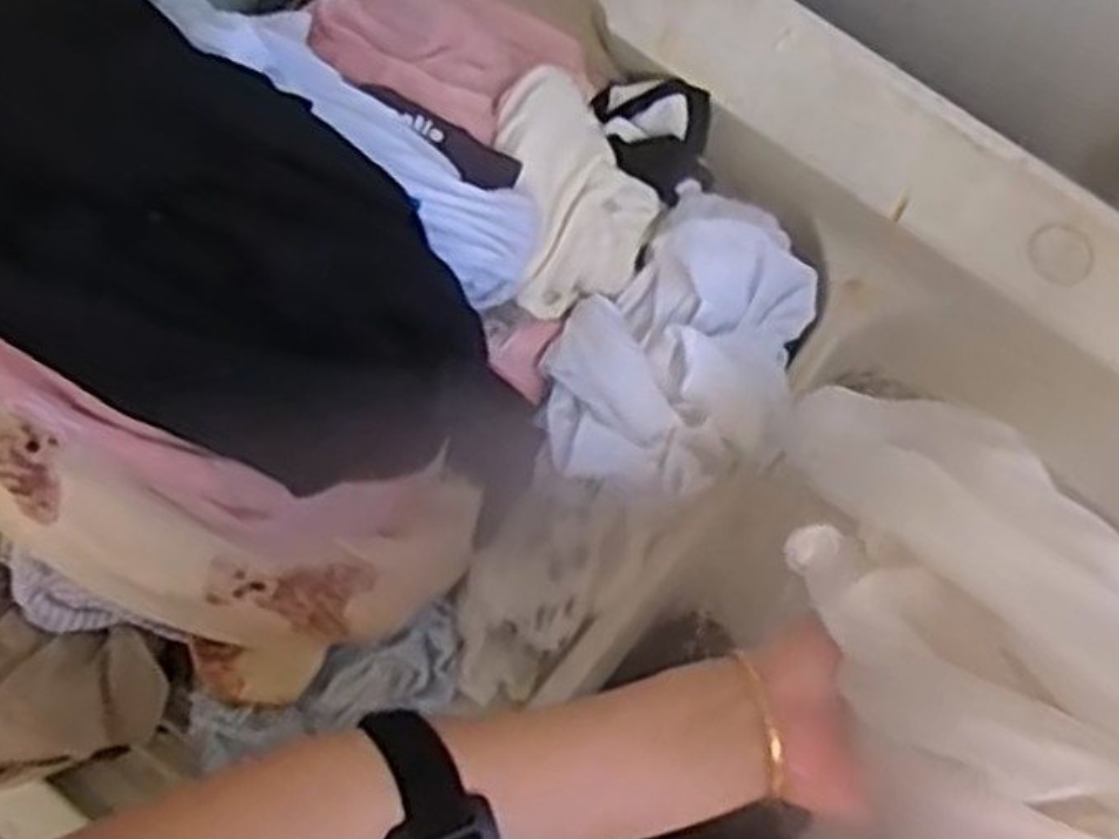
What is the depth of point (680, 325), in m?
0.63
